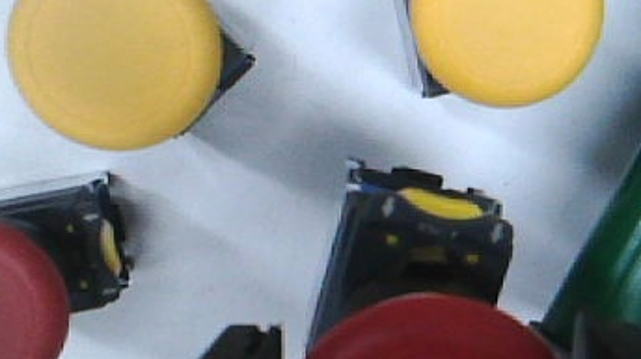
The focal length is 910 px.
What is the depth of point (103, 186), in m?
0.232
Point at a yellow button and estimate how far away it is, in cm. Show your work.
Position in the image: (114, 36)
Edges: (10, 47), (220, 47)
Size in pixels = 220 - 10 = 210 px
Physical size ≈ 3.7 cm
Depth = focal length · physical size / size in pixels = 910 · 3.7 / 210 = 16.0 cm
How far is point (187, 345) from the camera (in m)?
0.258
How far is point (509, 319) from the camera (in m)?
0.121
